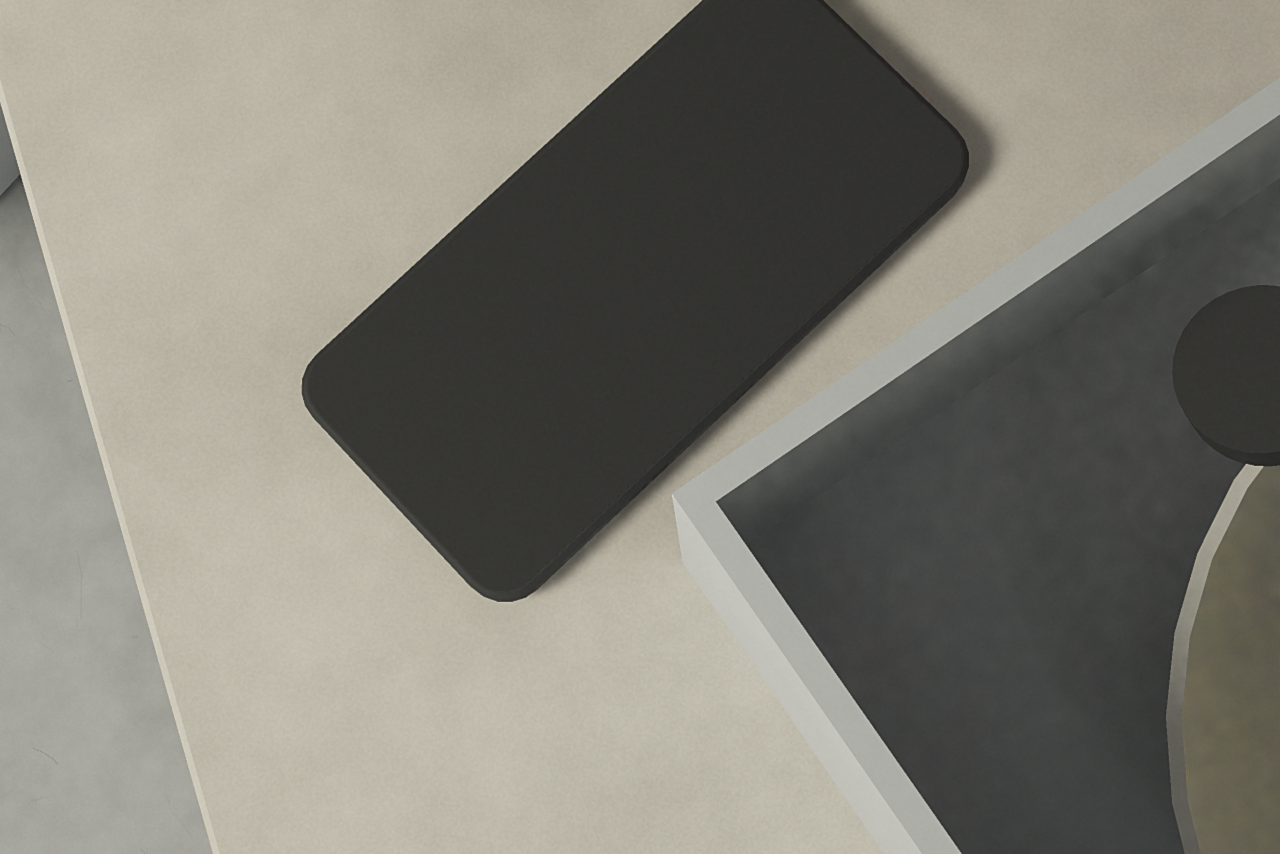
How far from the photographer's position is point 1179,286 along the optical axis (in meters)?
0.456

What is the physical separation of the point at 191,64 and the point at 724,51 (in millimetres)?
131

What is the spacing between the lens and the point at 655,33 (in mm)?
475

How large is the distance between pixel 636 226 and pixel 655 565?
0.080 m

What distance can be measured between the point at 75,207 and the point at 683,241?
0.489ft

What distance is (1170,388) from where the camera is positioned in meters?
0.452

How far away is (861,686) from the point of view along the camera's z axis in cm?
44.4

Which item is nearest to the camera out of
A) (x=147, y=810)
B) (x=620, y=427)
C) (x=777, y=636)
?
(x=777, y=636)

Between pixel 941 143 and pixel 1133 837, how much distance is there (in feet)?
0.544

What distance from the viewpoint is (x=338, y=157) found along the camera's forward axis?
47.2cm

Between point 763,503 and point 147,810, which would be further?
point 147,810

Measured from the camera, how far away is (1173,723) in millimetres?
375

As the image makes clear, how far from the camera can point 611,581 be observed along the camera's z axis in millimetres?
453

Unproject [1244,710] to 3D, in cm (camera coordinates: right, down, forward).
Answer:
(13.1, 6.1, 41.9)

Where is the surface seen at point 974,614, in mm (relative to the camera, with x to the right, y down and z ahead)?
(77, 43, 445)

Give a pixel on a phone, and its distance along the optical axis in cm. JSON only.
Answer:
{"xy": [632, 283], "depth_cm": 45.6}

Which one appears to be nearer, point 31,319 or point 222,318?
point 222,318

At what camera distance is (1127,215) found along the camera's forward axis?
34.0 centimetres
